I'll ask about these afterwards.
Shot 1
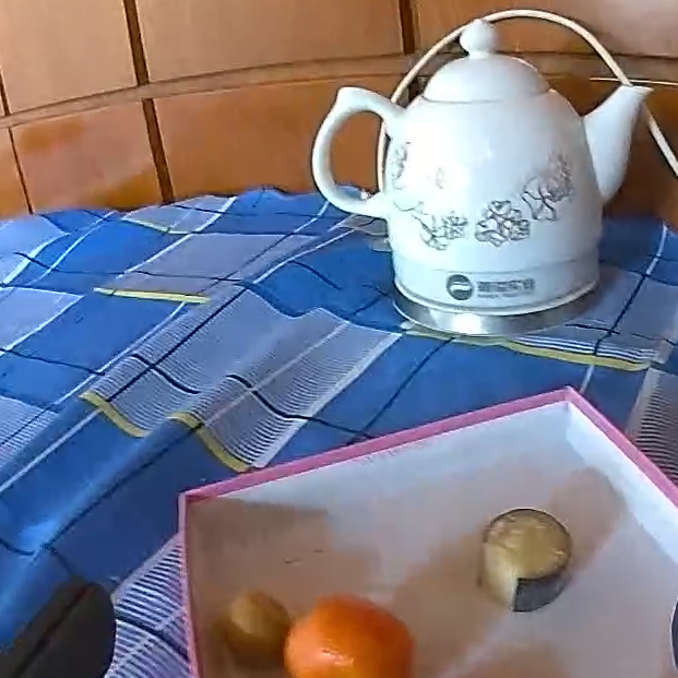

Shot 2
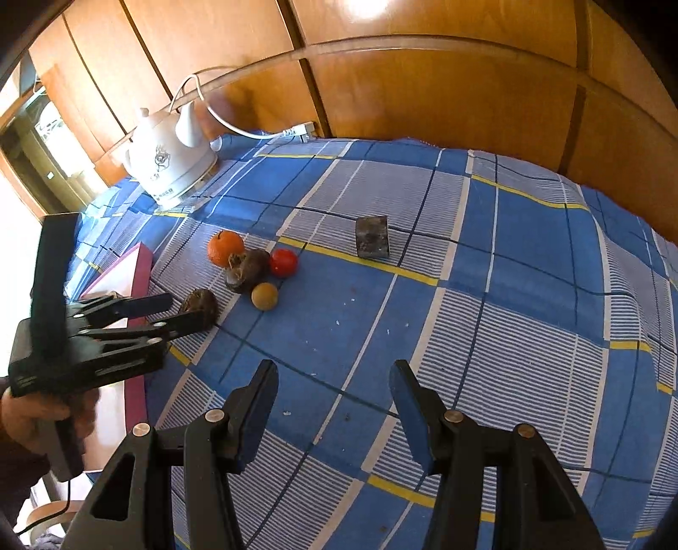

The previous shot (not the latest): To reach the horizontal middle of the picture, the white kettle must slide left.
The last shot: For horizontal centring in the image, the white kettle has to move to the right.
